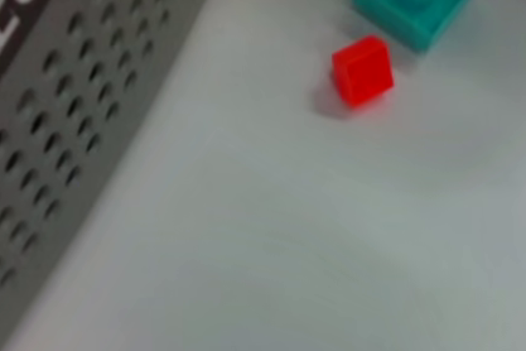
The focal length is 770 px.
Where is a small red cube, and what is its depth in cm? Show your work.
Location: (361, 66)
Endpoints: (336, 83), (390, 58)
Span in the image = sqrt((390 - 336)^2 + (83 - 58)^2) = 60 px
Real span: about 1.8 cm
Distance = focal length * real span / span in the image = 770 * 1.8 / 60 = 23.1 cm
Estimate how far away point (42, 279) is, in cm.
22.0
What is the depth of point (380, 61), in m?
0.242
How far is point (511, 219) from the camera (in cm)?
24.5
